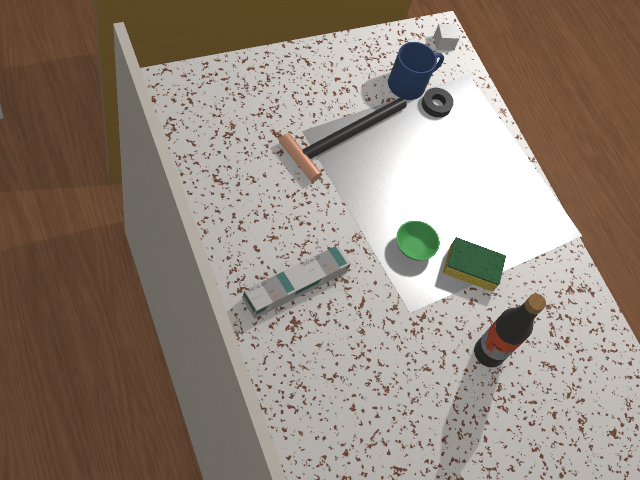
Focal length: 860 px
Depth estimate for the block at (446, 37), please.
Answer: 1.91 m
the bottle at (508, 332) or the mug at (415, 60) nearer to camera
Answer: the bottle
Depth to the surface at (534, 133), please.
Answer: 2.80 m
Say how far the block at (446, 37) is from the bottle at (508, 332).
Answer: 0.75 m
Which has more distance from the camera: the surface at (374, 3) or the surface at (429, 234)?
Answer: the surface at (374, 3)
Checking: how far is the surface at (362, 89) from my camera right now?
Answer: 1.86 m
Along the viewing direction, how far away is the surface at (525, 311)?
Answer: 1.42 m
What depth does the camera see the surface at (343, 312) at?
Answer: 1.60 m
